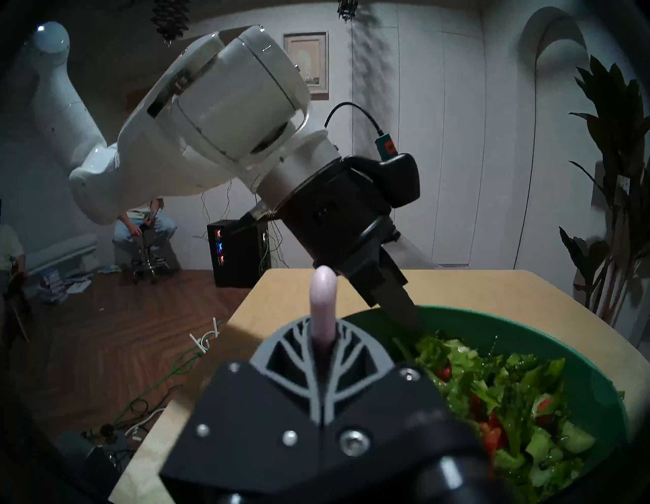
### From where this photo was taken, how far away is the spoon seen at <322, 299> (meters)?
approx. 0.09 metres

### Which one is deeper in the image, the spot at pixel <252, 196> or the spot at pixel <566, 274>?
the spot at pixel <252, 196>

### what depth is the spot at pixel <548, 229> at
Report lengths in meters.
approx. 1.55 metres

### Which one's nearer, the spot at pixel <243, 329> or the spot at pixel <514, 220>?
the spot at pixel <243, 329>

